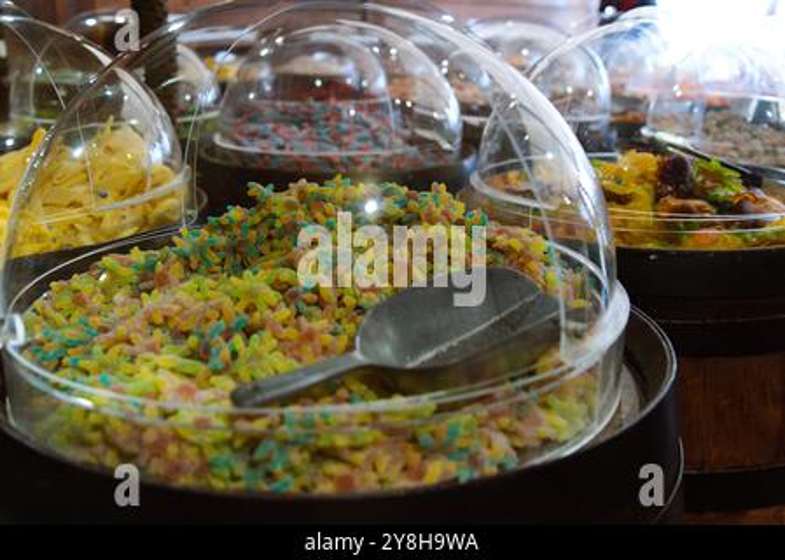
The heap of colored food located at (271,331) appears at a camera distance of 101.5 cm.
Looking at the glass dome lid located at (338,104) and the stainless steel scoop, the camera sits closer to the stainless steel scoop.
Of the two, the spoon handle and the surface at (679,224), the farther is the surface at (679,224).
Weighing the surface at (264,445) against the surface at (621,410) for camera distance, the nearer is the surface at (264,445).
